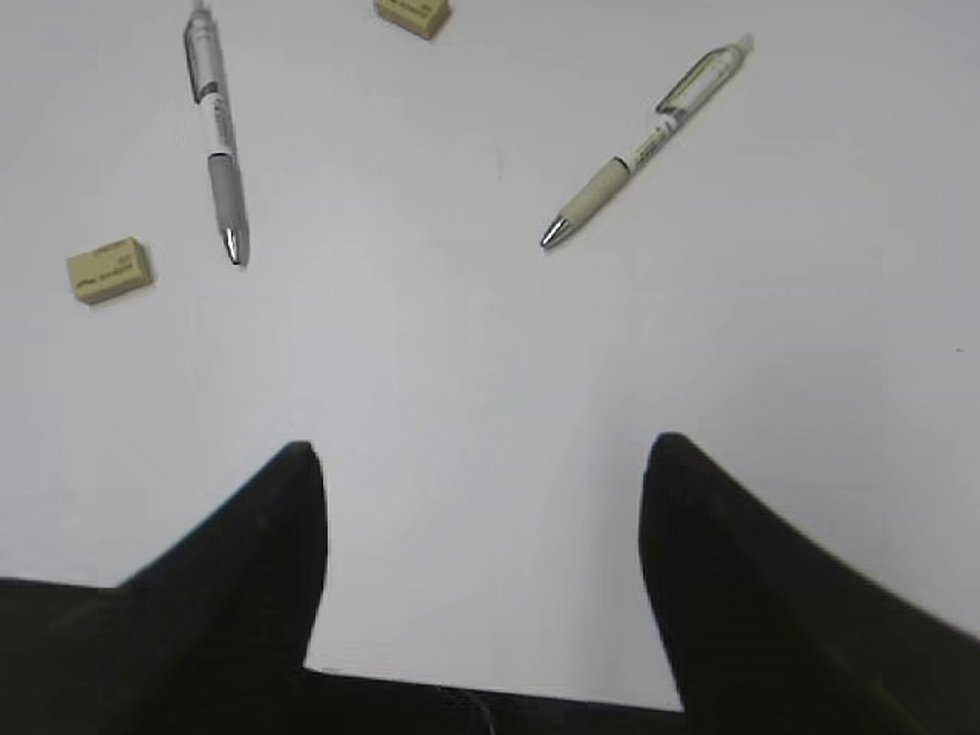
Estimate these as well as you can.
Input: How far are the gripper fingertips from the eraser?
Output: Around 0.293m.
